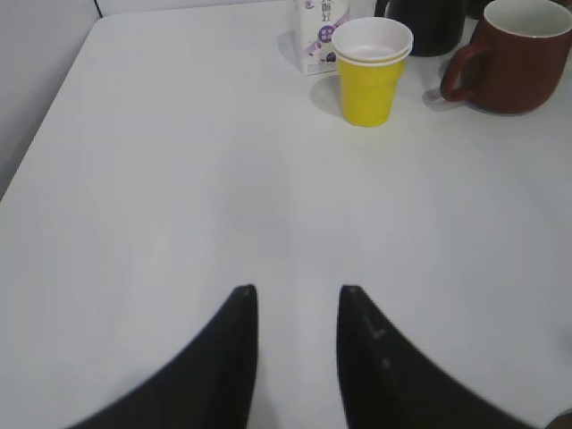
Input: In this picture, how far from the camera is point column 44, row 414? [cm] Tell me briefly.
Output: 27.5cm.
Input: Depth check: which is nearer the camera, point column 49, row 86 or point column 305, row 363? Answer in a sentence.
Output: Point column 305, row 363 is closest.
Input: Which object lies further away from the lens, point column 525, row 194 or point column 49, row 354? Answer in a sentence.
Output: I'd go with point column 525, row 194.
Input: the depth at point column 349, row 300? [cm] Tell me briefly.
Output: Estimated at 10.7cm.
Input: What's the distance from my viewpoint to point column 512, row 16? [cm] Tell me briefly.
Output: About 43.3cm.
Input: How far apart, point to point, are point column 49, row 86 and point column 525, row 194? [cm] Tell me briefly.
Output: About 52.8cm.
